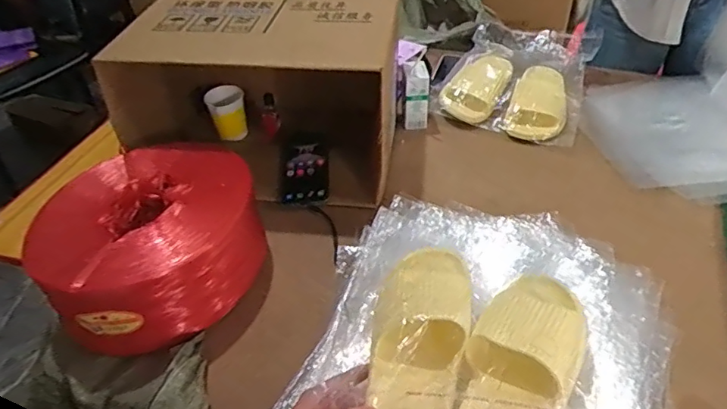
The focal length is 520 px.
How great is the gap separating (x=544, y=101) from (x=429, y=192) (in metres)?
0.33

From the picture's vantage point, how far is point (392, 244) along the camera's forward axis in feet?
2.24

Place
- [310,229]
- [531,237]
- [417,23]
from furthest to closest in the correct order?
1. [417,23]
2. [310,229]
3. [531,237]

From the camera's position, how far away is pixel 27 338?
1553 millimetres

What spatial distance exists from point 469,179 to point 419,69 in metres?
0.22

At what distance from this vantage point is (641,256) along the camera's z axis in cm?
74.4

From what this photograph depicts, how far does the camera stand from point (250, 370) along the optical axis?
26.17 inches

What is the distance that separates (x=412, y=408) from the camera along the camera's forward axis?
1.706 ft

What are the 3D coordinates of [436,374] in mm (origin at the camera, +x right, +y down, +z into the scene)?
(76, 177, 546)

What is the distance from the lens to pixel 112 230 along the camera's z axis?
0.64m

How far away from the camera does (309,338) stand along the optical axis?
0.72 meters

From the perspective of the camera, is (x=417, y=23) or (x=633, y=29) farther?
(x=417, y=23)

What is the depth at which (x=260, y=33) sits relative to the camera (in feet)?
2.46

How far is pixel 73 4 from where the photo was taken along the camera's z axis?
1669 millimetres

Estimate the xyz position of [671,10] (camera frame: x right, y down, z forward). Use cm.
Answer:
(63.4, -39.8, 107.7)

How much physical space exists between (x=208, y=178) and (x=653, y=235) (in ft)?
2.10

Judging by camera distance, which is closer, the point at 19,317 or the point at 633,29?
the point at 633,29

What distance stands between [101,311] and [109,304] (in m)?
0.01

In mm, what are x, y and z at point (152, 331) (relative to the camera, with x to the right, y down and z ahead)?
(-247, 148, 612)

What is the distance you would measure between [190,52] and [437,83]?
513 millimetres

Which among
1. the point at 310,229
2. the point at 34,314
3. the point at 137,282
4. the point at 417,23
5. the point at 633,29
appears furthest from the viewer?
the point at 34,314

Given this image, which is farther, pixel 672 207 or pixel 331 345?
pixel 672 207

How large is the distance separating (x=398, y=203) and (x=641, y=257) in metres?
0.35
